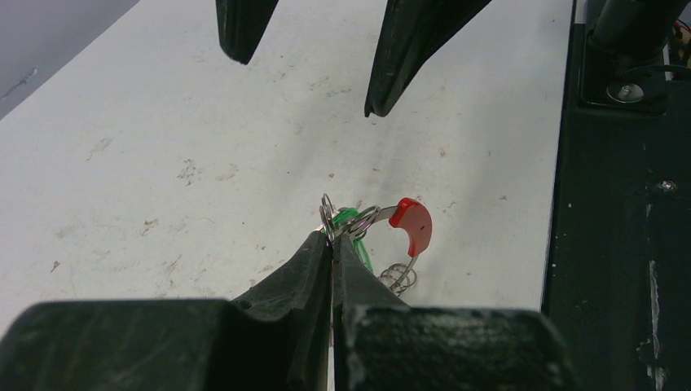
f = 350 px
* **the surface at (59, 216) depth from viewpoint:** 37.3 cm
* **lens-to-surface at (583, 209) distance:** 28.5 cm
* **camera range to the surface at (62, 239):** 35.5 cm
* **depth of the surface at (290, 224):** 32.2 cm
